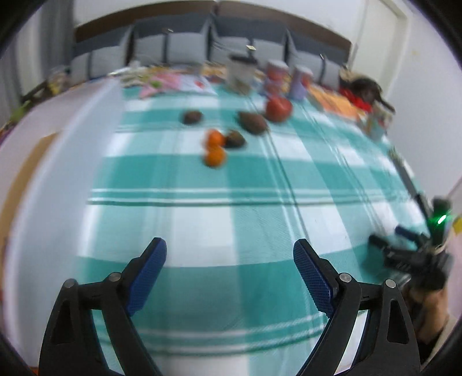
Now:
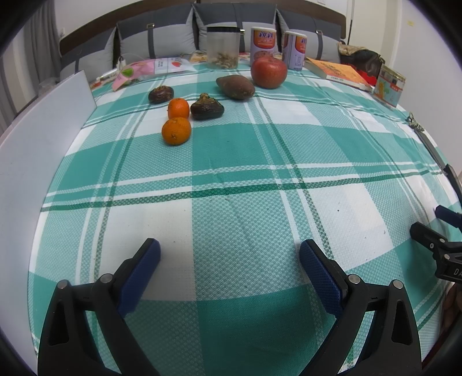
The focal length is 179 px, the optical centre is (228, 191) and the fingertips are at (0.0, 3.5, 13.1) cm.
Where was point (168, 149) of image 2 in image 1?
[209, 169]
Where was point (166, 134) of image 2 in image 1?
[210, 159]
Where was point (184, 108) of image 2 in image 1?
[219, 139]
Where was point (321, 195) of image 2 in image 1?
[306, 211]
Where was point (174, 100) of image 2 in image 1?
[213, 131]
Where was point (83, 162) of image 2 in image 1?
[131, 167]
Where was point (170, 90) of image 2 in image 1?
[200, 115]
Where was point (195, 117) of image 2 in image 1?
[225, 145]
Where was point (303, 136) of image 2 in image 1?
[298, 168]
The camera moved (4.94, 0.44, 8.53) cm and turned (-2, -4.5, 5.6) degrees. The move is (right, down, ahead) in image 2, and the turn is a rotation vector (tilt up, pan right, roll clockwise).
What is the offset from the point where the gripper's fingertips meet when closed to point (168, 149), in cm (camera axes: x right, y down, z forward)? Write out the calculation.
Same point in image 1: (209, 169)
Lens distortion: small
Without the rotation = (209, 169) rotated by (2, 4.5, -5.6) degrees = (221, 164)
Shift in x = 221 - 168 = 53 px
Pixels from centre = 221 - 228 = -7 px
Depth = (focal length * move right - pixels from centre * move ahead) / shift = (179 * 4.94 - (-7) * 8.53) / 53 = (884.26 - (-59.71)) / 53 = 943.97 / 53 = 17.8 cm
Right of the camera ≈ -6.4 cm
Down from the camera ≈ -4.4 cm
From the fingertips = (right, down, depth) - fingertips = (-6.4, -4.4, 17.8) - (0.0, 3.5, 13.1) = (-6.4, -7.9, 4.7) cm
Would closing now pinch that exact spot? no
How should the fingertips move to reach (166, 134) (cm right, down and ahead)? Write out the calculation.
Same point in image 1: (210, 159)
Lens distortion: too large to triangulate
Depth by eye ≈ 16.7 cm
Right of the camera ≈ -6.3 cm
Down from the camera ≈ -5.8 cm
From the fingertips = (right, down, depth) - fingertips = (-6.3, -5.8, 16.7) - (0.0, 3.5, 13.1) = (-6.3, -9.3, 3.6) cm
Would closing now pinch that exact spot? no
